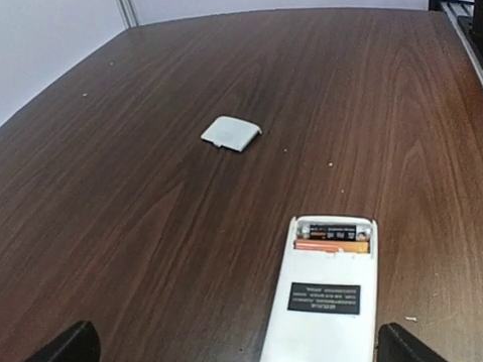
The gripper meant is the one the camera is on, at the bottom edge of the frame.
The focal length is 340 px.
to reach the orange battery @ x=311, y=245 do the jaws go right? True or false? true
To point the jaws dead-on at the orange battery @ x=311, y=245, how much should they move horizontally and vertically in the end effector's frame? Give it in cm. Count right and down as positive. [4.3, 3.2]
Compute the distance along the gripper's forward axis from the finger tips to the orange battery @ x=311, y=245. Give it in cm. 9.3
